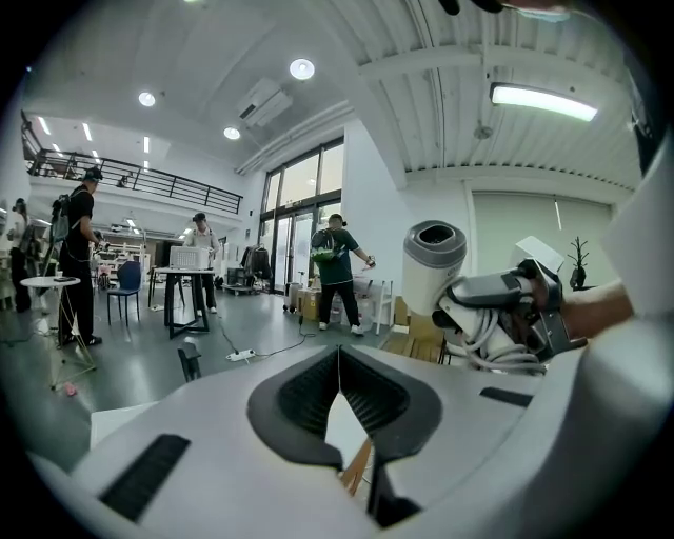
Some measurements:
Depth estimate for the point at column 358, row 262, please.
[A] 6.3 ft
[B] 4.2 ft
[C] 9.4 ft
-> C
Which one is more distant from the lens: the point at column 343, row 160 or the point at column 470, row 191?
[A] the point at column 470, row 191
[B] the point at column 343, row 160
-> B
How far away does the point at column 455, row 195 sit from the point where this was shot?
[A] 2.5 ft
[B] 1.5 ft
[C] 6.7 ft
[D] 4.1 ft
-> C
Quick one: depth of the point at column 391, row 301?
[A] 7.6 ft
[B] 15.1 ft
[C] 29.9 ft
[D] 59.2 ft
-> A
